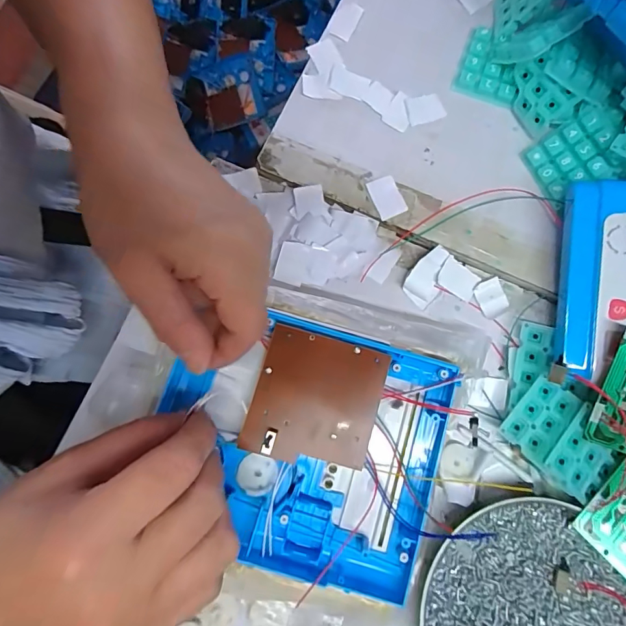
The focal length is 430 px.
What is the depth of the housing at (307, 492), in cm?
25.5
